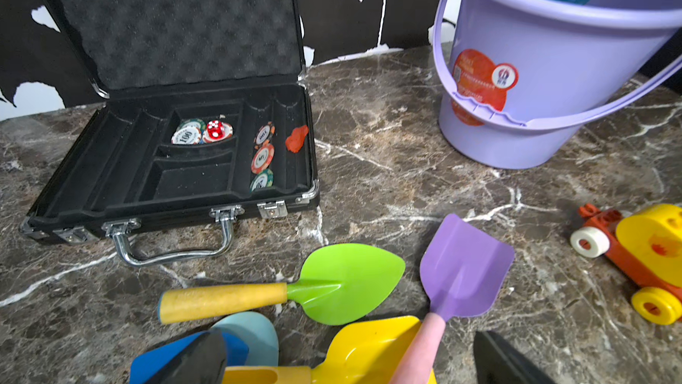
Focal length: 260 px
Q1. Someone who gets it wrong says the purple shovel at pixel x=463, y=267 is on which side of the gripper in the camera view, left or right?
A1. left

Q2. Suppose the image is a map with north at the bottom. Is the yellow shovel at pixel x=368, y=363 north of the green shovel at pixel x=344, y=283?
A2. yes

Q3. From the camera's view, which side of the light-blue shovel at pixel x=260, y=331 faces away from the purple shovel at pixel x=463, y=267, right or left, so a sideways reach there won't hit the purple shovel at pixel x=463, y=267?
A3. left

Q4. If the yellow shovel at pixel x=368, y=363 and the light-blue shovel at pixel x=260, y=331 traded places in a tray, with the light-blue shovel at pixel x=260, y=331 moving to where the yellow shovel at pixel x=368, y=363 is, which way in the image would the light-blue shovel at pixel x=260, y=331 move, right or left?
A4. right

